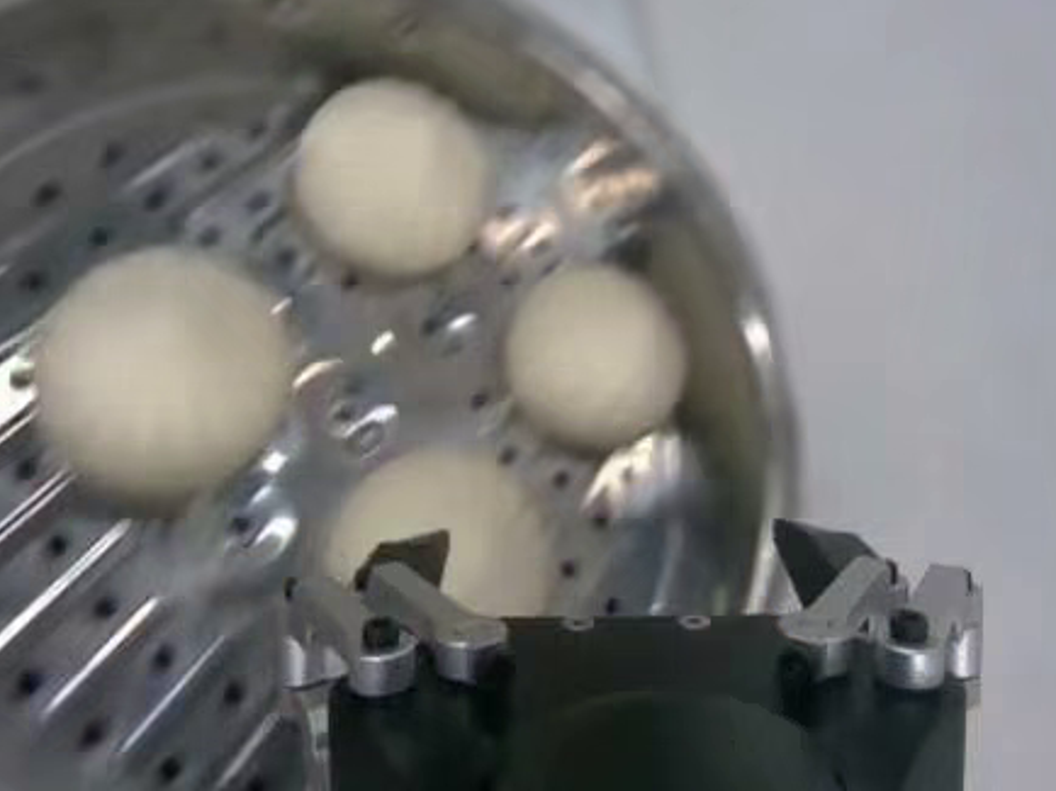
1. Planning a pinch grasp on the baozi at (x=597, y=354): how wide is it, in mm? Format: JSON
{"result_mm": 66}
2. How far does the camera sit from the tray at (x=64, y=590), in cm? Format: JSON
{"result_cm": 23.5}
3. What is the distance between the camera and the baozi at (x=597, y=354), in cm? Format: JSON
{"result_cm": 29.7}
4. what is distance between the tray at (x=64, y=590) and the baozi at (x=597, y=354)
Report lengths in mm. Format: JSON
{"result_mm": 185}
